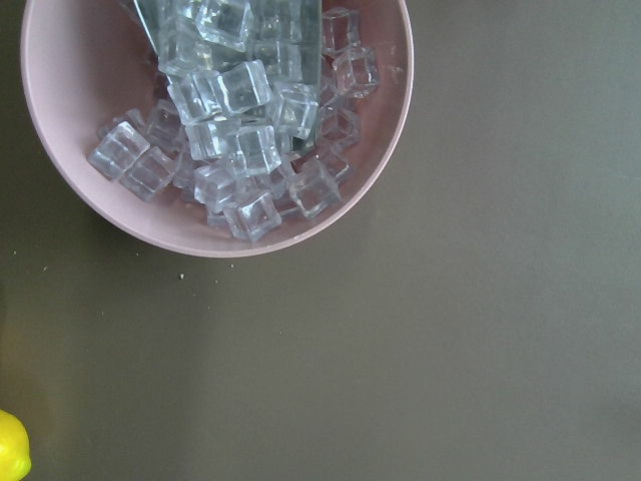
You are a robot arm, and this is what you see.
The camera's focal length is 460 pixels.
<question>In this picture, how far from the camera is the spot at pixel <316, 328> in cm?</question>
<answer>~33.6cm.</answer>
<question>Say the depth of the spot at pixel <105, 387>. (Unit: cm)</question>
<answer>~33.6cm.</answer>
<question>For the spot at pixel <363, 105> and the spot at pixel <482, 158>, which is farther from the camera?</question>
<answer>The spot at pixel <482, 158>.</answer>
